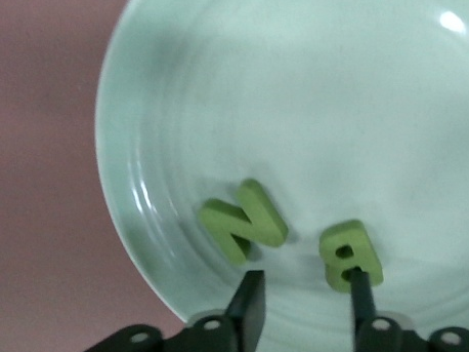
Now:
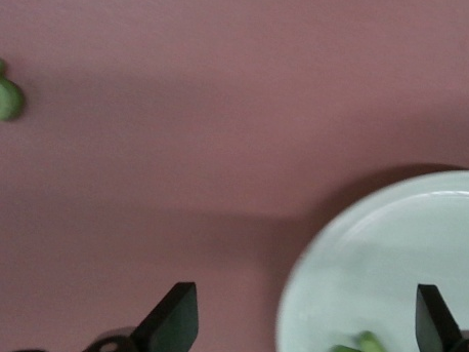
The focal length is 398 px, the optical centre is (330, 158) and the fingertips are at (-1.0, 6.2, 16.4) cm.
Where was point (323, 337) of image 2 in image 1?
[187, 184]
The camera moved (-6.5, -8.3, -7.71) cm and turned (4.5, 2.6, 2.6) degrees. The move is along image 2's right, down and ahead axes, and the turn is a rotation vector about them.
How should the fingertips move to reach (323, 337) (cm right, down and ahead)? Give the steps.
In image 1: (187, 184)
Lens distortion: small
Corrected for the turn = (187, 184) rotated by (-4.5, -2.6, -2.6) degrees = (167, 223)
Parallax in x = 167 - 323 = -156 px
Pixels from centre = 167 - 330 = -163 px
Depth = (focal length * move right - pixels from centre * move ahead) / parallax = (398 * (-6.5) - (-163) * (-7.71)) / (-156) = (-2587 - 1256.73) / (-156) = -3843.73 / (-156) = 24.6 cm
Right of the camera = (x - centre x) * depth / focal length = (323 - 330) * 24.6 / 398 = -0.4 cm
Down from the camera = (y - centre y) * depth / focal length = (337 - 158) * 24.6 / 398 = 11.1 cm
Offset = (right, down, depth) - fingertips = (-0.4, 11.1, 24.6) - (-1.0, 6.2, 16.4) = (0.6, 4.9, 8.2) cm
Would closing now pinch that exact spot? no
